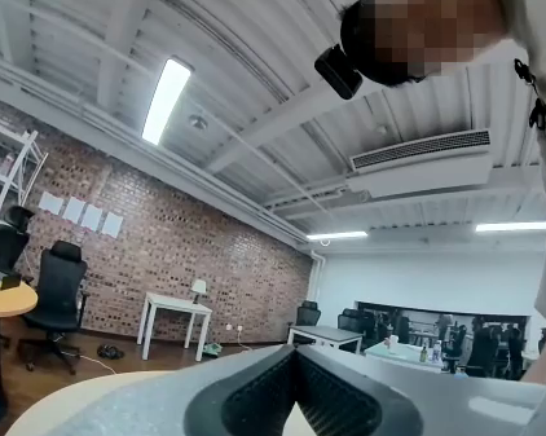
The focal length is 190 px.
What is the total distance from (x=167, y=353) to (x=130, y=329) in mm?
680

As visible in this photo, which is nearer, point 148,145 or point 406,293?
point 148,145

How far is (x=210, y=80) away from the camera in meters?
1.927

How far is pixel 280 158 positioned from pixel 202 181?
1255 millimetres

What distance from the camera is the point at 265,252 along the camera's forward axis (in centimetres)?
419.7

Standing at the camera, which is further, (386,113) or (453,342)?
(453,342)

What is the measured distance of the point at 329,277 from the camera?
15.146 ft

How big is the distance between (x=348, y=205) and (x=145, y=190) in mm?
3175

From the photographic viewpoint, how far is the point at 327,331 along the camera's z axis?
262.1 cm

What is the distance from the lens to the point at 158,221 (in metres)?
2.862

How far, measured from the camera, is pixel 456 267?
285.0cm

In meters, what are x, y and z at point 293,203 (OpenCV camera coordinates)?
(0.358, -0.262, 3.535)

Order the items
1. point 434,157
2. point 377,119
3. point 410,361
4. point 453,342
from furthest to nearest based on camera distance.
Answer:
point 453,342 → point 377,119 → point 434,157 → point 410,361

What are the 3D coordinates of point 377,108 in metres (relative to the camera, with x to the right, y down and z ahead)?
(1.027, -1.168, 1.771)

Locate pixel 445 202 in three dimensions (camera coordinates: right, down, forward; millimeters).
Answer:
(2774, -369, 2532)

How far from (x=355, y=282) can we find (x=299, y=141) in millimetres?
3366

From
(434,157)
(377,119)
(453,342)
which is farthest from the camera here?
(453,342)

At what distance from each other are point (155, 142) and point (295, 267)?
3.912m

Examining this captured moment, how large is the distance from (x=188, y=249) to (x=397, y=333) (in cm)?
428.8

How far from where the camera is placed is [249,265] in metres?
3.849

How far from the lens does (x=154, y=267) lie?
2.680 metres

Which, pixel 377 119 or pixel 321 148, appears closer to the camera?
pixel 377 119

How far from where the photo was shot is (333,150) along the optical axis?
8.195ft
